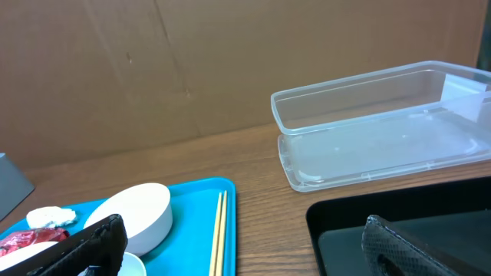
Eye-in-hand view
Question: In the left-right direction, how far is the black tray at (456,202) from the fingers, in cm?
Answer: right: 24.3

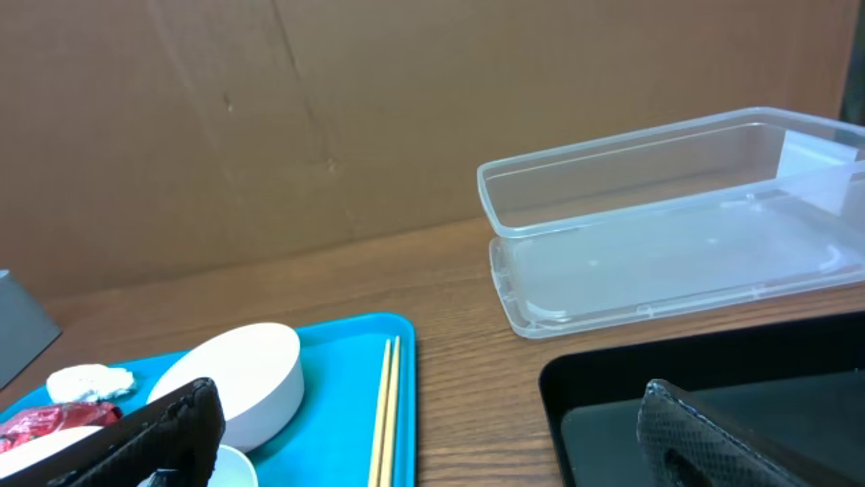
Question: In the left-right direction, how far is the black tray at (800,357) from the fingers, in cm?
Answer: right: 24.1

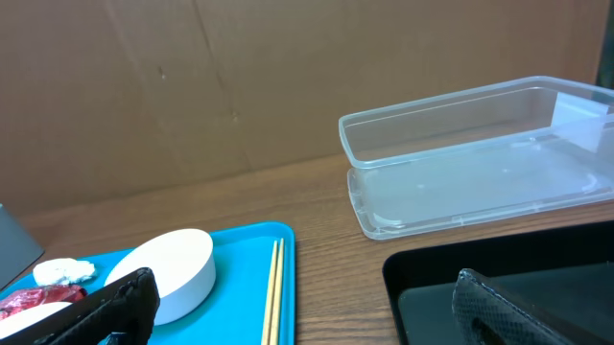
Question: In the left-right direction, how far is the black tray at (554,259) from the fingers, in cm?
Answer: right: 23.1

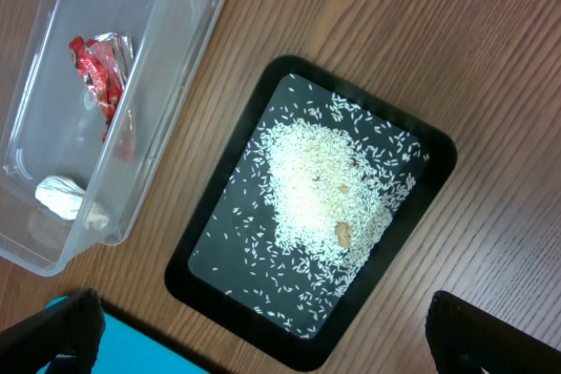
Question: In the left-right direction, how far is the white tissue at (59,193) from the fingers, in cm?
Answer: left: 22.7

